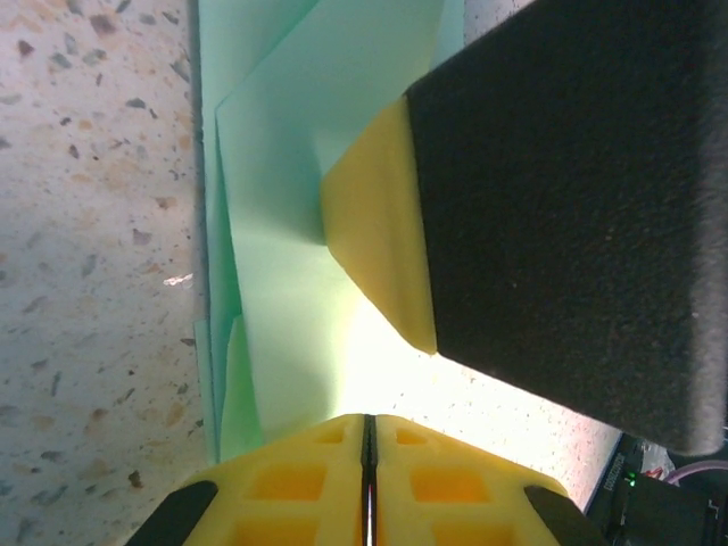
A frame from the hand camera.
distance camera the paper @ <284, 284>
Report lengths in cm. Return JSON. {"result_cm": 9.8}
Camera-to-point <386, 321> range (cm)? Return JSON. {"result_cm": 12.7}
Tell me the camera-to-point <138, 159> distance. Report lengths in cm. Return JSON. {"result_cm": 7.3}
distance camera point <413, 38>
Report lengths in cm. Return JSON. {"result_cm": 12.0}
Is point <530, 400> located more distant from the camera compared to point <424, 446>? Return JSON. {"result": true}
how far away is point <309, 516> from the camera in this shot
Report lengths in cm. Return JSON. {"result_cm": 5.7}
